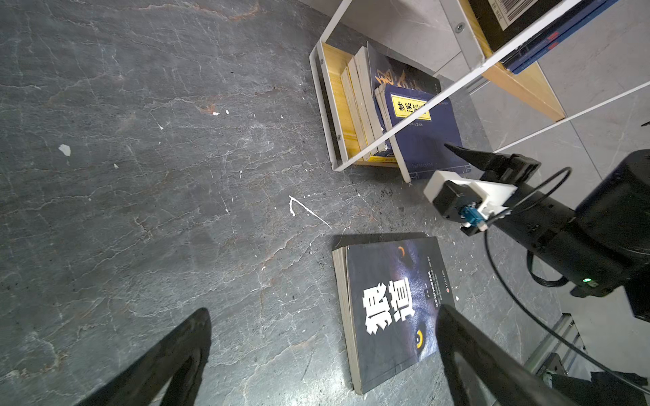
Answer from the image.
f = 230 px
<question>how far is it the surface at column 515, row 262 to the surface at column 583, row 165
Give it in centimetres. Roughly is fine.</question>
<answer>34</answer>
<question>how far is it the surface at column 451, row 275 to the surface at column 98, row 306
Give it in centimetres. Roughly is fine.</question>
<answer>46</answer>
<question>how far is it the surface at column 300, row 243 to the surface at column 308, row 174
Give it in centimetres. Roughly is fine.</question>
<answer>9</answer>
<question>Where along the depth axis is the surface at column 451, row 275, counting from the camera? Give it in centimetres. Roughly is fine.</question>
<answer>40</answer>
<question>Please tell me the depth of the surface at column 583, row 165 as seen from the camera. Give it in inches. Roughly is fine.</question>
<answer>25</answer>
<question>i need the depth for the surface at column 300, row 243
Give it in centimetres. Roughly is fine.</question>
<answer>27</answer>
